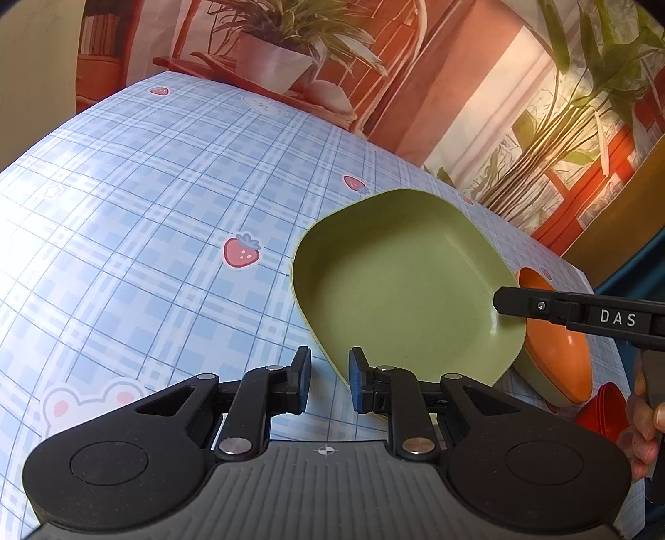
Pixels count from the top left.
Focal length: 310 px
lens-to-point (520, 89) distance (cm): 37.2
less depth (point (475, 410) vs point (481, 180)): point (475, 410)
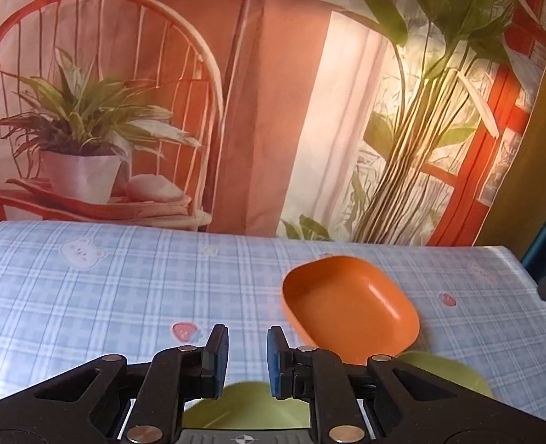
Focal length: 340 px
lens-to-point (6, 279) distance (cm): 30.9
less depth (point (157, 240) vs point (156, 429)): point (156, 429)
